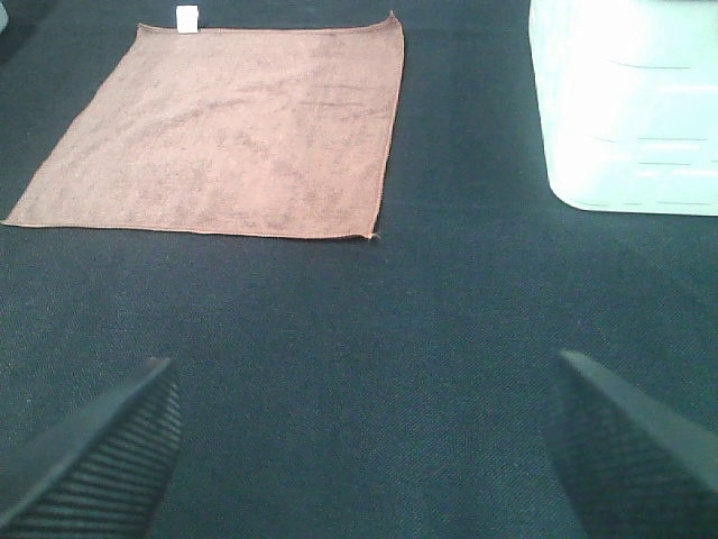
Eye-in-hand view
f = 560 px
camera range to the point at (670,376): 0.38 m
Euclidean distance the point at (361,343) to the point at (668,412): 0.32 m
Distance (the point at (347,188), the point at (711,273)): 0.29 m
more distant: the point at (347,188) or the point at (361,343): the point at (347,188)
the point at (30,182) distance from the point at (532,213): 0.45 m
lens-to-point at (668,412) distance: 0.09 m
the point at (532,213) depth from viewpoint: 0.47 m
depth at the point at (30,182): 0.53 m
